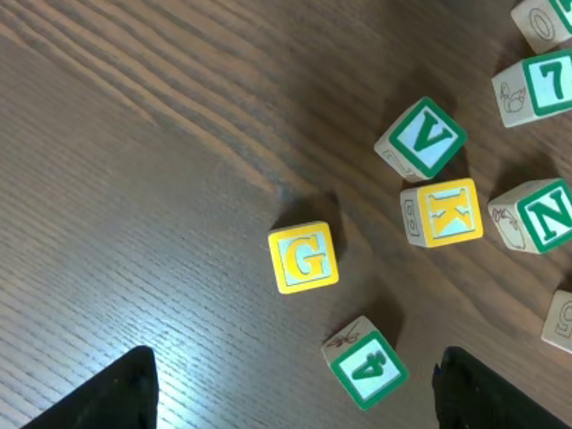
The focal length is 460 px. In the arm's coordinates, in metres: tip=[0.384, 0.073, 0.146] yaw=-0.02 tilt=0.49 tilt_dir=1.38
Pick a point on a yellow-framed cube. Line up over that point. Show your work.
Yellow-framed cube: pixel (300, 245)
Going straight down, the gripper lands at: (266, 282)
Offset right in the picture ≈ 0.016 m
Offset up in the picture ≈ 0.022 m
Picture right, in the arm's axes = (cos(yaw), sin(yaw)) = (cos(-0.02), sin(-0.02)) = (1.000, -0.020)
Picture up, in the arm's axes = (-sin(yaw), cos(yaw)) = (0.020, 1.000)
Move = offset right · picture right + offset up · picture up = 0.016 · (1.000, -0.020) + 0.022 · (0.020, 1.000) = (0.016, 0.022) m
Target = tip + move = (0.384, 0.073) + (0.016, 0.022) = (0.400, 0.095) m
Length of the move = √(0.016² + 0.022²) = 0.027 m
Lined up to begin with (within 0.02 m)? 0.027 ≥ 0.02, so no
